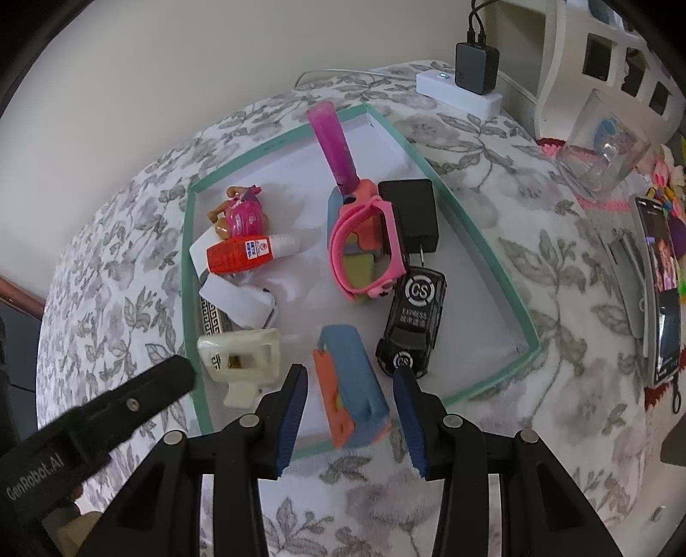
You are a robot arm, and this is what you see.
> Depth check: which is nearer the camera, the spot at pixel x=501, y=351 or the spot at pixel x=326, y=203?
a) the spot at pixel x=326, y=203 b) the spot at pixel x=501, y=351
b) the spot at pixel x=501, y=351
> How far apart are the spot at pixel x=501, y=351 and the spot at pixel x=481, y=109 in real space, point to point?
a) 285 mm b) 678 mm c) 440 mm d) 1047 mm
a) 285 mm
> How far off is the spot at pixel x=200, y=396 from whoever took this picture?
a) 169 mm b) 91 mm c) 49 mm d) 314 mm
a) 169 mm
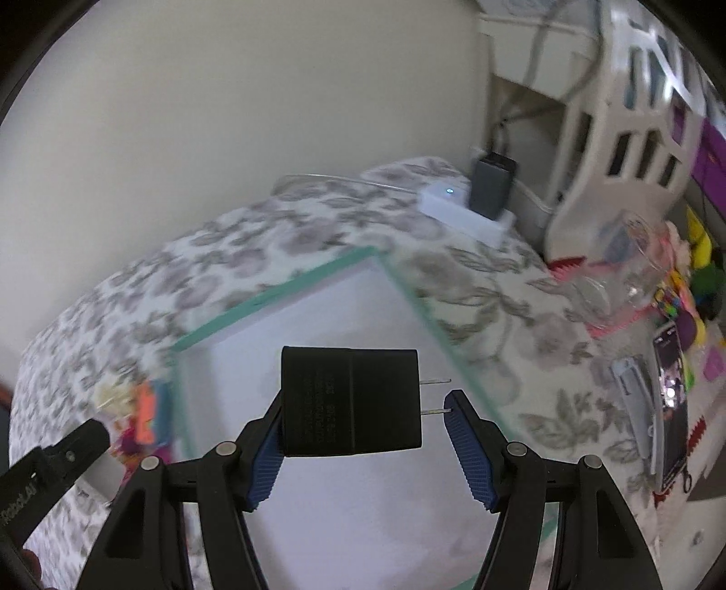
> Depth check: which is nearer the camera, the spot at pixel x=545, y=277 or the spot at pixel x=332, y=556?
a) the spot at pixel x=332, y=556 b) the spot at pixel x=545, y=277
a) the spot at pixel x=332, y=556
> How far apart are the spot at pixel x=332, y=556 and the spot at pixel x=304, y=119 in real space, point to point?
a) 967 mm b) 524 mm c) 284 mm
b) 524 mm
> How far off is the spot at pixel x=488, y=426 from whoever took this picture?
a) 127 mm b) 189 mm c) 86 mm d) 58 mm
c) 86 mm
